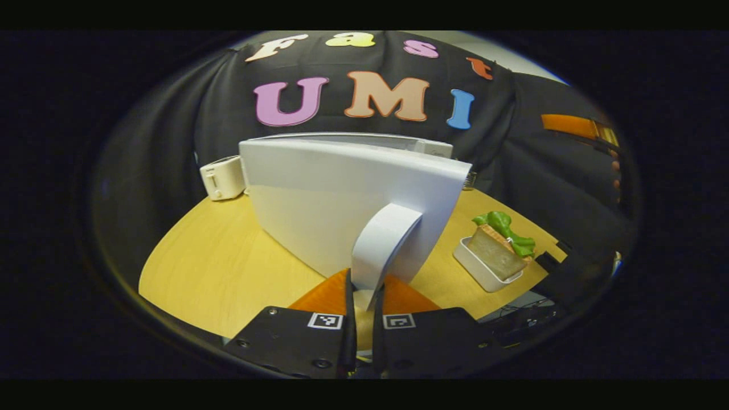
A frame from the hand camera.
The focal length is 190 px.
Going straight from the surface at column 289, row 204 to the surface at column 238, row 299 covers 0.19 metres.
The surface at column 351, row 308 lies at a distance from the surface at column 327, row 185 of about 0.10 metres.
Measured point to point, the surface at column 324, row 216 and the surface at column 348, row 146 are 0.07 metres apart.
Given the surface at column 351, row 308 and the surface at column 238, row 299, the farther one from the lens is the surface at column 238, row 299.
